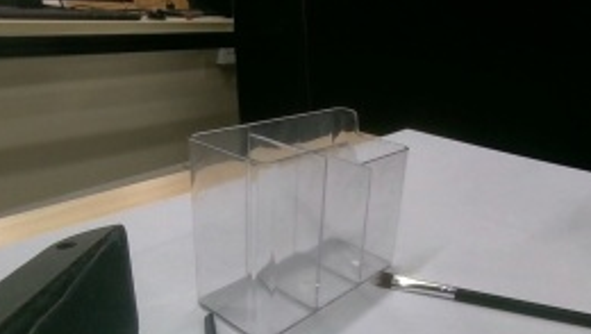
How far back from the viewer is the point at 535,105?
1.15 m

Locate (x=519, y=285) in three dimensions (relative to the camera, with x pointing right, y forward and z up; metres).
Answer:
(0.151, 0.318, -0.079)

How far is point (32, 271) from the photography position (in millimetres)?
69

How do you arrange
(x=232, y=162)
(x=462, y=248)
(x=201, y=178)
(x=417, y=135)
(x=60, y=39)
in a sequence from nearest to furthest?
(x=232, y=162), (x=201, y=178), (x=462, y=248), (x=417, y=135), (x=60, y=39)

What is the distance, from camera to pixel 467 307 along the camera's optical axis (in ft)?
0.96

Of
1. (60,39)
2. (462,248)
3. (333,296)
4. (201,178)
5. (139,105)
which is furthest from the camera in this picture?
(139,105)

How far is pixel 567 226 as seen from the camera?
1.351ft

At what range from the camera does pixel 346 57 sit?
1.53 metres

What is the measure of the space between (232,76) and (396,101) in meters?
0.73

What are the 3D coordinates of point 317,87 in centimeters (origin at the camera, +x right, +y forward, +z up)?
(7.4, 163.9, 25.8)

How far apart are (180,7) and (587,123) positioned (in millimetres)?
1651

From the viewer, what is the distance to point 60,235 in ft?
1.19

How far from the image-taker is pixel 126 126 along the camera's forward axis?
5.351ft

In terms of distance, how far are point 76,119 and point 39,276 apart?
1.57m

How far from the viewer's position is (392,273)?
0.32 metres

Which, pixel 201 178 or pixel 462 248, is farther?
pixel 462 248

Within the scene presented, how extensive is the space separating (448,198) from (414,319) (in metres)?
0.20

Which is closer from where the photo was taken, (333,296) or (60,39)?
(333,296)

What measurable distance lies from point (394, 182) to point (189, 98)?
156.4 centimetres

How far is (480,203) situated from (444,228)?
3.02 inches

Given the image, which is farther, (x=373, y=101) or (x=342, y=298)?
(x=373, y=101)

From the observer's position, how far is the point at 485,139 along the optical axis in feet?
4.10

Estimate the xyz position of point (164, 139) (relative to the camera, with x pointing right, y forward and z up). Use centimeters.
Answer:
(-44.8, 175.0, 9.2)
